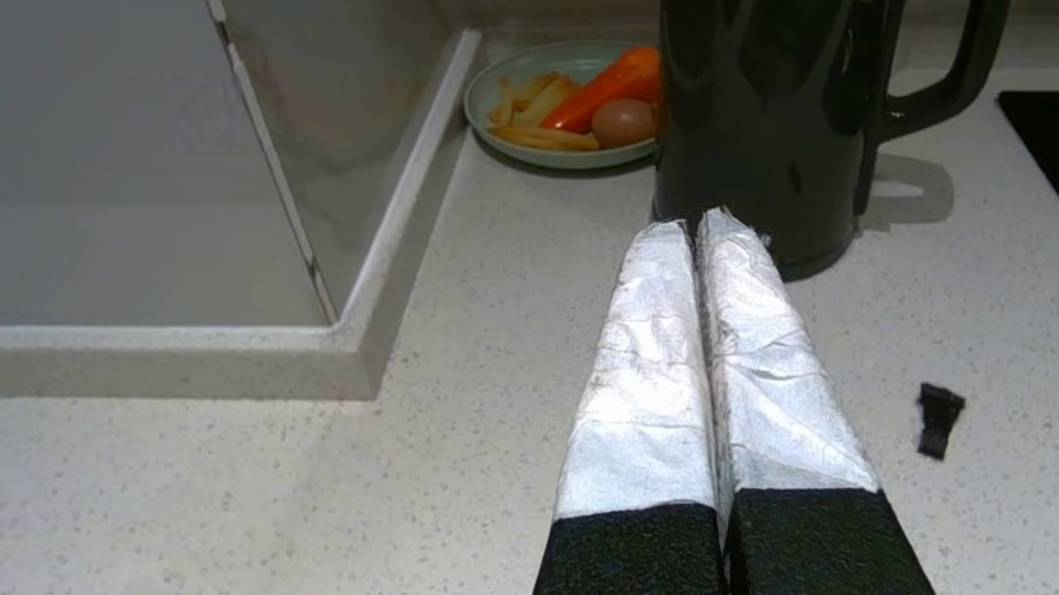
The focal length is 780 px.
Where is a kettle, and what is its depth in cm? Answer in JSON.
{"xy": [774, 51], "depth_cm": 40.1}
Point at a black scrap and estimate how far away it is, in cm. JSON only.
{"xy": [939, 420], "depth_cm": 41.4}
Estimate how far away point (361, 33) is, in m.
0.452
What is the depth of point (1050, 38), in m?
0.701
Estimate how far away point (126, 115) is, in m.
0.334
